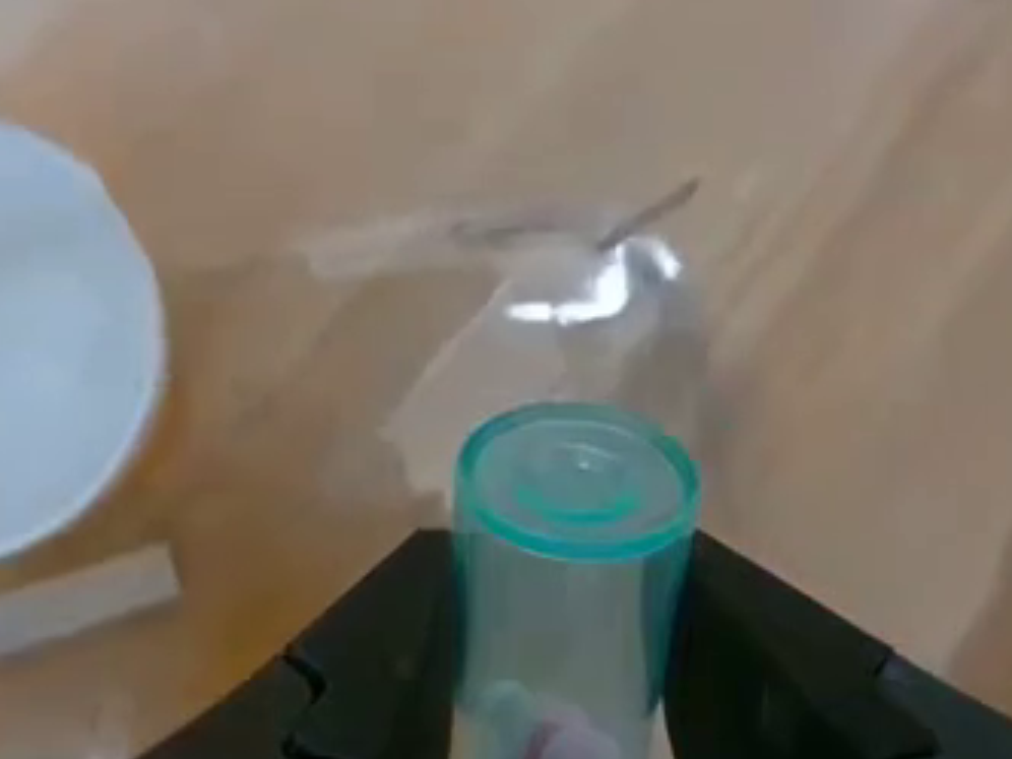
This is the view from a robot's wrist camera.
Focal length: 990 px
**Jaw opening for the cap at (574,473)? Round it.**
2 centimeters

